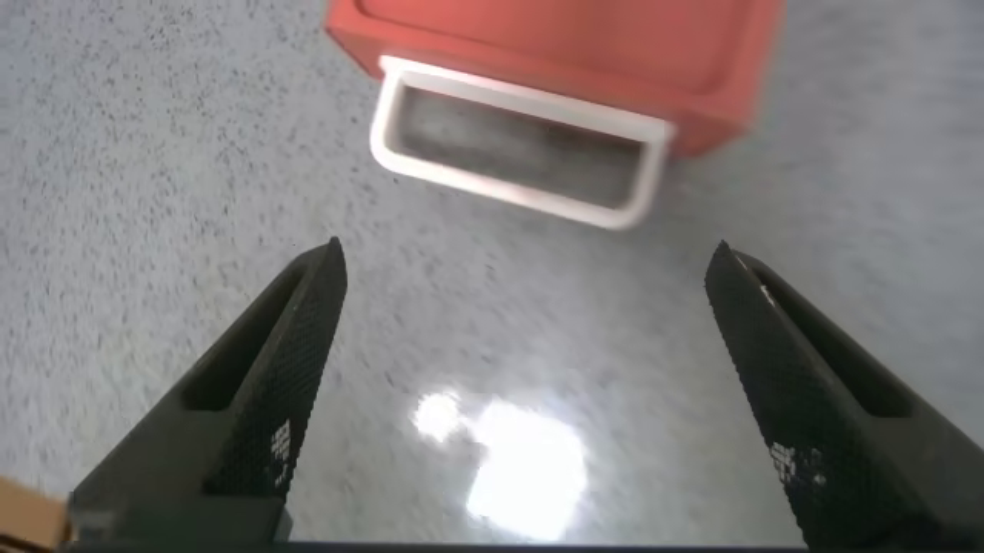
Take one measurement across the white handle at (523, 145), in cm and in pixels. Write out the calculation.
Real size ≈ 14.8 cm
Edge pixels: (377, 109), (657, 179)
Apparent size = √((657 − 377)² + (179 − 109)²) = 289 px
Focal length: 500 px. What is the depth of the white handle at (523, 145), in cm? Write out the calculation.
Distance = focal length × real size / apparent size = 500 × 14.8 / 289 = 25.6 cm
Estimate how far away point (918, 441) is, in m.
0.07
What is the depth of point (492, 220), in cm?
30.0
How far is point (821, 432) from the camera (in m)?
0.08
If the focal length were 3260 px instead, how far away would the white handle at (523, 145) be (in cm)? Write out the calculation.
Distance = focal length × real size / apparent size = 3260 × 14.8 / 289 = 166.9 cm
